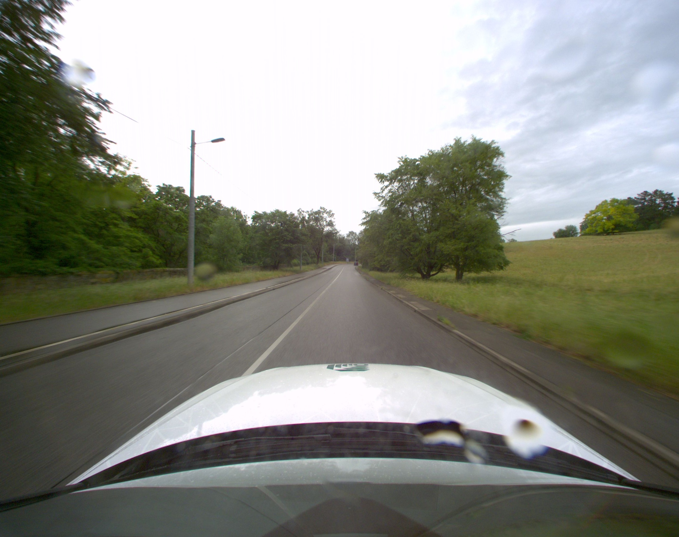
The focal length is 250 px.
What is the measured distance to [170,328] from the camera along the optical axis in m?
6.60

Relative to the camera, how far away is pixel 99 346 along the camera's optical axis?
17.0 ft

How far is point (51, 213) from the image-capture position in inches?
555

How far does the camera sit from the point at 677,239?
69.3m

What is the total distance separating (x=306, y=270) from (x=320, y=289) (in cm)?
3191

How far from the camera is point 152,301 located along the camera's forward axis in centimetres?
1008

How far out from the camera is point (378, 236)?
27.7 m

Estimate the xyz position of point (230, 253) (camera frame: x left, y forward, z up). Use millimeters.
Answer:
(11358, 25419, 1303)

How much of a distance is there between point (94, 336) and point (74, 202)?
18595mm

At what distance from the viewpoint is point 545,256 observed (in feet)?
198

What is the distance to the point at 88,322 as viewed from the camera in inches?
260

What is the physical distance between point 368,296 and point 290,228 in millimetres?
30589

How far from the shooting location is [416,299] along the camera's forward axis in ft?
37.4

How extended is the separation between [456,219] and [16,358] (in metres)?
22.7

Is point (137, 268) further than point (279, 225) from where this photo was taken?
No

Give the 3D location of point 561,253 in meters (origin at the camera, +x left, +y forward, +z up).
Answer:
(-52.94, 61.94, 3.16)

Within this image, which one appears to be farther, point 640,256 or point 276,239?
point 640,256

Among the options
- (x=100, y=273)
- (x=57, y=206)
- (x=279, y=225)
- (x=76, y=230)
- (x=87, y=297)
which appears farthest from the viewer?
(x=279, y=225)

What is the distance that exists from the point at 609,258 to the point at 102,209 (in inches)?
3261

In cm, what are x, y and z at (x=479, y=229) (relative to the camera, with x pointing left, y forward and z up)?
(-916, 1725, 255)

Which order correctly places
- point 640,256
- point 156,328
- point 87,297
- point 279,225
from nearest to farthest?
point 156,328, point 87,297, point 279,225, point 640,256

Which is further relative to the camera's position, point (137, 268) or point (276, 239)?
point (276, 239)

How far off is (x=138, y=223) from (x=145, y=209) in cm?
673
